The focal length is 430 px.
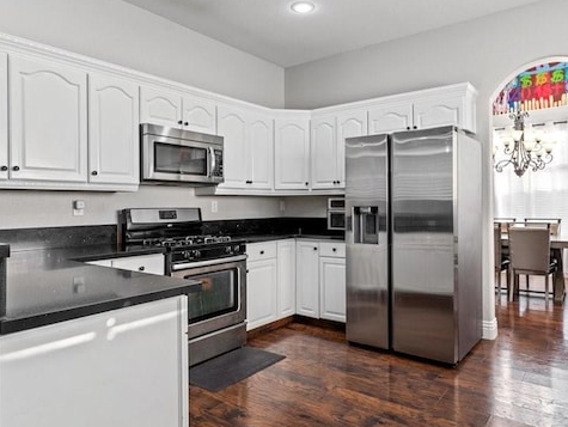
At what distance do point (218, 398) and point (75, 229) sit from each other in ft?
5.31

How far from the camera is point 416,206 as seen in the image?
334 cm

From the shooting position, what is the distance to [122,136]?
3.24 m

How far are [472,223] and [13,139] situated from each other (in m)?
3.38

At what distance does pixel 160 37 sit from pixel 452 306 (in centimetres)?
338

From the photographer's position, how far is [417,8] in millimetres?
3633

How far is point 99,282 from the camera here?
1.66 metres

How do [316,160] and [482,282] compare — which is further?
[316,160]

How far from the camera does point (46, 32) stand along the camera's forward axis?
3.11 m

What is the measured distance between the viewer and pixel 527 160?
586 centimetres

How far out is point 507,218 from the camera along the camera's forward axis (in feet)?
23.3

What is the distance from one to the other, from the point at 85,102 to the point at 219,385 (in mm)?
2156

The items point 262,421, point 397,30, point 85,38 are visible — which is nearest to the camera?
point 262,421

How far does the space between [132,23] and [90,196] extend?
153 cm

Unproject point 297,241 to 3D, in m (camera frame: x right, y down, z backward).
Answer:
(0.14, 0.28, -4.41)

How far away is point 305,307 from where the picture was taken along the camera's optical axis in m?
4.38

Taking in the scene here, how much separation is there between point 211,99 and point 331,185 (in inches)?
58.5

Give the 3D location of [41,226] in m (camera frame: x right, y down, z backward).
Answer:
(-1.68, 0.09, -3.06)

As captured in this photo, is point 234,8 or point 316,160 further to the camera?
point 316,160

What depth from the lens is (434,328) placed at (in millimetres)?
3272

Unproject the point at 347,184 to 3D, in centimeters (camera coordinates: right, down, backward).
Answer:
(57, -26, -377)

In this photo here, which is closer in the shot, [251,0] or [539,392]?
[539,392]

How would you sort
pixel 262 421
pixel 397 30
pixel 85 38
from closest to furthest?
pixel 262 421 → pixel 85 38 → pixel 397 30
